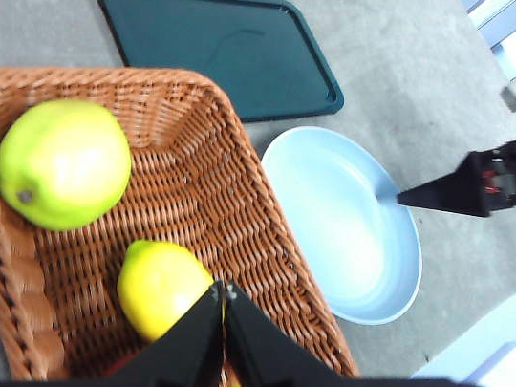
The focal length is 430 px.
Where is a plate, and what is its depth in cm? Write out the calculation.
Location: (357, 238)
Edges: (305, 126), (397, 318)
Apparent span = sqrt((397 - 305)^2 + (318 - 126)^2) = 213 px
Real span: about 20.7 cm
Distance = focal length * real span / apparent span = 430 * 20.7 / 213 = 41.8 cm
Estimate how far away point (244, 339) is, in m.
0.093
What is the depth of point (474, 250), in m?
0.550
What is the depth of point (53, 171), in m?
0.229
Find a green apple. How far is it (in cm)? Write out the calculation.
Location: (62, 157)
Edges: (63, 99), (63, 229)
Apparent span = 229 - 99 = 130 px
Real span: about 7.5 cm
Distance = focal length * real span / apparent span = 430 * 7.5 / 130 = 24.8 cm
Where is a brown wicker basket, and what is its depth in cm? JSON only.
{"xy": [199, 193], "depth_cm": 35.1}
